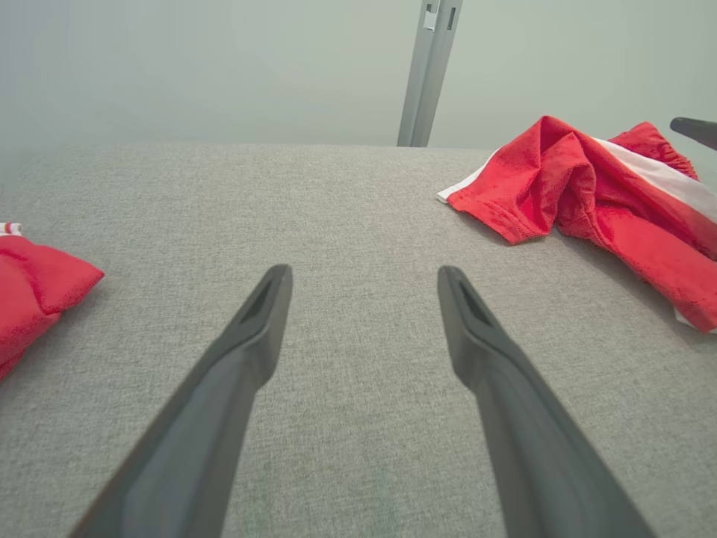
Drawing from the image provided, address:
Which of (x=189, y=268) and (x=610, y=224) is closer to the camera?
(x=189, y=268)

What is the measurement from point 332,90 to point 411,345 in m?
0.584

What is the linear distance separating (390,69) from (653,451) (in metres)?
0.662

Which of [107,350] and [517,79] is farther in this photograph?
[517,79]

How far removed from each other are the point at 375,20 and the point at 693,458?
26.59 inches

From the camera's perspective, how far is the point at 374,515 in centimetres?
15.1

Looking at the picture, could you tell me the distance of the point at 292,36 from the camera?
58.4cm

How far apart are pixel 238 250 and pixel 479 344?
0.204 meters

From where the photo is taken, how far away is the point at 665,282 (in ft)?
0.792

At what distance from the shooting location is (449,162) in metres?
0.411

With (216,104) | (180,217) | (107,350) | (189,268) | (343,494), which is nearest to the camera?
(343,494)

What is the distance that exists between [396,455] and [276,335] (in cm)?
11.2

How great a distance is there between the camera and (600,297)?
257 millimetres

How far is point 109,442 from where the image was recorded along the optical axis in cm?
15.4

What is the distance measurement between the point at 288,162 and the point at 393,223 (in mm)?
142

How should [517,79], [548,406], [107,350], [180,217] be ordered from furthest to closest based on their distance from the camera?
[517,79]
[180,217]
[107,350]
[548,406]

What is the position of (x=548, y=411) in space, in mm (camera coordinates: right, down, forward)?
(33, 25, 64)

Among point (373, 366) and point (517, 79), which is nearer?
point (373, 366)

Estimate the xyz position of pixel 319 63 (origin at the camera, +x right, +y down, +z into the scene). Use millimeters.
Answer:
(-68, -358, 620)

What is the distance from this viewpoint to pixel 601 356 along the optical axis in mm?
221

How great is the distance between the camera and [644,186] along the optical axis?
0.274 meters

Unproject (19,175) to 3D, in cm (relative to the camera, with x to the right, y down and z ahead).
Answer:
(-30.4, -8.3, 30.9)

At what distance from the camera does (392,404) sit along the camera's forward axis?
0.183m
